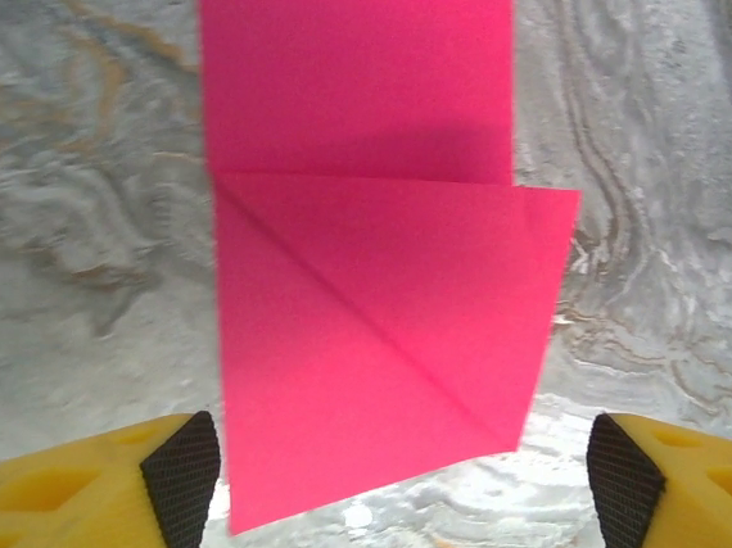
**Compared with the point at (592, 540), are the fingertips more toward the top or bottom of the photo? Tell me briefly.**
The fingertips are nearer the top of the photo than the point at (592, 540).

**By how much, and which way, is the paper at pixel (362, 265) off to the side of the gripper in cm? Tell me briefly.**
Should be 1.1 centimeters to the left.

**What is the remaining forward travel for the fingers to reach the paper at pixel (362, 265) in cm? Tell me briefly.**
5.5 centimeters in the pointing direction.

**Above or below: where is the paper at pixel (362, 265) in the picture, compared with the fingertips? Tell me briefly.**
The paper at pixel (362, 265) appears above the fingertips in the picture.

